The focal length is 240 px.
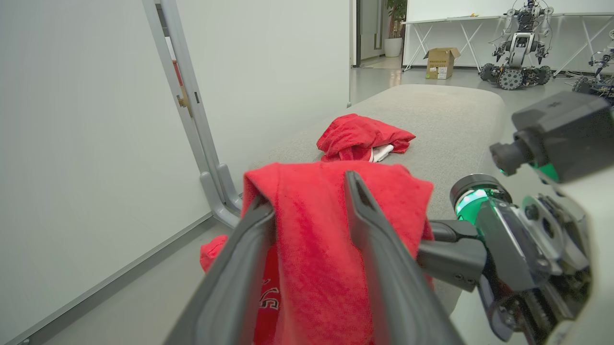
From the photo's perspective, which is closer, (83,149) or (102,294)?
(83,149)

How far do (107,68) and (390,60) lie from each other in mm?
4645

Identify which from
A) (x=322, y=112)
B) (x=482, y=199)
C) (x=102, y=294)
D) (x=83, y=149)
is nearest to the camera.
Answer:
(x=482, y=199)

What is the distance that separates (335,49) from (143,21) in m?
0.885

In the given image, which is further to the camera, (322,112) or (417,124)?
(322,112)

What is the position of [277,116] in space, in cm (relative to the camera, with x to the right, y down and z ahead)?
(-12.8, -21.3, 101.4)

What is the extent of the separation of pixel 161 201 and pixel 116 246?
164mm

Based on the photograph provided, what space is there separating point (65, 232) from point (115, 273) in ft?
0.631

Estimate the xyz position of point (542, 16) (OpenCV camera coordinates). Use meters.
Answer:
(2.200, -1.403, 2.051)

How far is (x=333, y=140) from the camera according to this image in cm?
49.6

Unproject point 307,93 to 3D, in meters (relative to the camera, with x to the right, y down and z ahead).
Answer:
(0.004, -0.346, 1.132)

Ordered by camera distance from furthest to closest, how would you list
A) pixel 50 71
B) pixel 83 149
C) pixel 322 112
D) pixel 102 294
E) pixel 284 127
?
pixel 322 112, pixel 284 127, pixel 102 294, pixel 83 149, pixel 50 71

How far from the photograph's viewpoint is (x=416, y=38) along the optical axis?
327.2 centimetres

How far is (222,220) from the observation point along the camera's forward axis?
32.98 inches

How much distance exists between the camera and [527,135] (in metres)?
0.104

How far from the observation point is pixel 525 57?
83.96 inches

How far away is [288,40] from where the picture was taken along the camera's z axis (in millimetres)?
956

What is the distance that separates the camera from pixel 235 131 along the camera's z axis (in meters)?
0.871

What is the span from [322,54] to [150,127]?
83.4 centimetres

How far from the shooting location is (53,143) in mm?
495

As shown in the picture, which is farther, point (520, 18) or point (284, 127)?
point (520, 18)

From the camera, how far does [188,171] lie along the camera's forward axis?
2.516ft

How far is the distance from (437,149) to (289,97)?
2.219 feet
